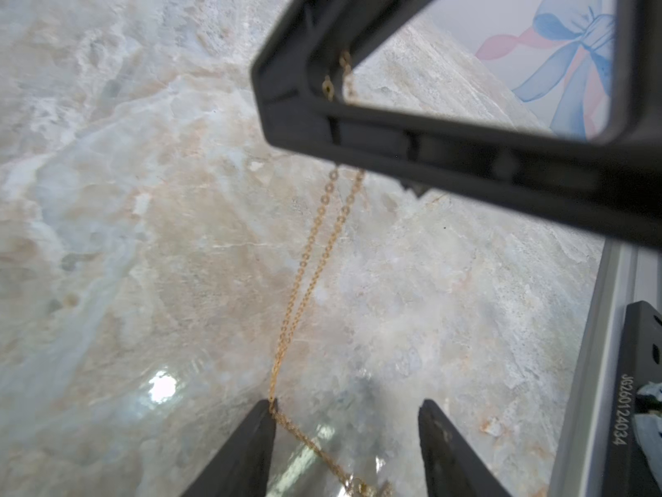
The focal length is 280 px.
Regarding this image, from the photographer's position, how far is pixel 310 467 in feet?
0.318

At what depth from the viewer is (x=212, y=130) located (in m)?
0.151

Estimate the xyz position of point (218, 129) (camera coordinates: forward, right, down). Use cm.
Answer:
(15.2, -5.9, -5.9)

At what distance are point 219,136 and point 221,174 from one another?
24 millimetres

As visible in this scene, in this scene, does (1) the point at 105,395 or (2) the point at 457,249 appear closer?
(1) the point at 105,395

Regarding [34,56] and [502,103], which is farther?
[502,103]

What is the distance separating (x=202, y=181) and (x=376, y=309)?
3.93 inches

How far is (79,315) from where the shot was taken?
0.321 ft

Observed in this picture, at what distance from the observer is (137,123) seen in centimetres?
13.8

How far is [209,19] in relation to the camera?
192mm

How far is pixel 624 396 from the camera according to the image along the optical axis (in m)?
0.152

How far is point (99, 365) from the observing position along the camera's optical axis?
0.093m

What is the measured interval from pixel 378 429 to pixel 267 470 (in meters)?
0.045

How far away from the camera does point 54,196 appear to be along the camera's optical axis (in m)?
0.113

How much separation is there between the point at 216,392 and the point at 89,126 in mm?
122

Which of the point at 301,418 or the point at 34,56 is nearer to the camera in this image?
the point at 301,418

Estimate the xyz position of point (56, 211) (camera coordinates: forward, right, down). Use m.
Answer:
(0.110, -0.102, -0.013)

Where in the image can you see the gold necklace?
(313,240)
